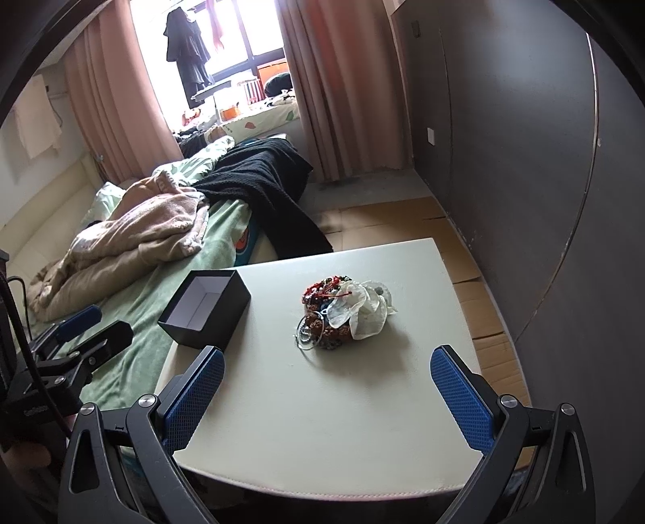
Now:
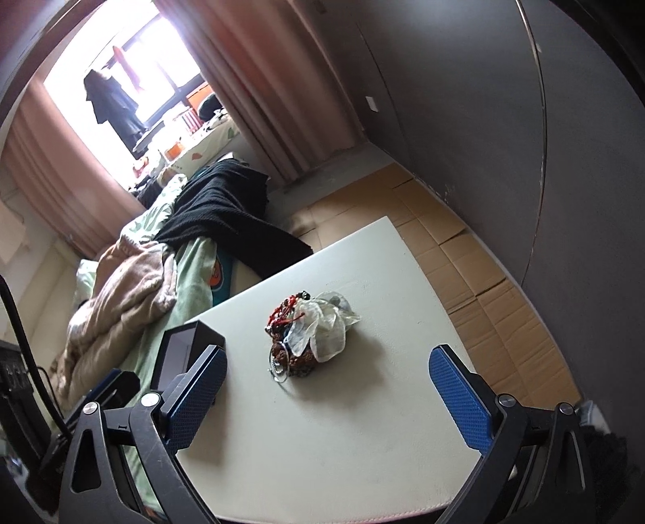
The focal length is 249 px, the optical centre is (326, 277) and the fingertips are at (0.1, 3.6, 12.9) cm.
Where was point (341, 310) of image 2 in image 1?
[384, 300]
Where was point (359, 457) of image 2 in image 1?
[367, 434]
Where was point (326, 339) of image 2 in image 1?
[364, 320]
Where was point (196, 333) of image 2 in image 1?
[229, 282]
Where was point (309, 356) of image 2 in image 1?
[345, 331]
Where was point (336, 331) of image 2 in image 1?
[376, 316]
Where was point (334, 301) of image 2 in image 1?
[378, 291]
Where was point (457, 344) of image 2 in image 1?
[472, 355]
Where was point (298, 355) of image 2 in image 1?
[335, 327]
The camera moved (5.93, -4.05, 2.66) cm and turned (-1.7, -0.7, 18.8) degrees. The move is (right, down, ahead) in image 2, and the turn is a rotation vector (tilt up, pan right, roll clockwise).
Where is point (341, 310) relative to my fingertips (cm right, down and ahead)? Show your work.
Same point in image 1: (384, 300)
Lens distortion: small
Corrected for the turn = (384, 300) rotated by (1.7, 0.7, -18.8) degrees = (390, 272)
Parallax in x = 390 - 341 = 49 px
Pixels from centre = 390 - 326 = 64 px
Depth = (focal length * move right - pixels from centre * move ahead) / parallax = (249 * 5.93 - 64 * 2.66) / 49 = (1476.57 - 170.24) / 49 = 1306.33 / 49 = 26.7 cm
Right of the camera = (x - centre x) * depth / focal length = (341 - 326) * 26.7 / 249 = 1.6 cm
Down from the camera = (y - centre y) * depth / focal length = (310 - 277) * 26.7 / 249 = 3.5 cm
Offset = (right, down, depth) - fingertips = (1.6, 3.5, 26.7) - (0.1, 3.6, 12.9) = (1.5, -0.1, 13.8) cm
Between the fingers? no
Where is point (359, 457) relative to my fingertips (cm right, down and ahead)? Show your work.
Same point in image 1: (367, 434)
Lens distortion: too large to triangulate
Depth by eye ~ 18.7 cm
Right of the camera ~ 3.1 cm
Down from the camera ~ 16.8 cm
Offset = (right, down, depth) - fingertips = (3.1, 16.8, 18.7) - (0.1, 3.6, 12.9) = (3.0, 13.2, 5.8) cm
Between the fingers? no
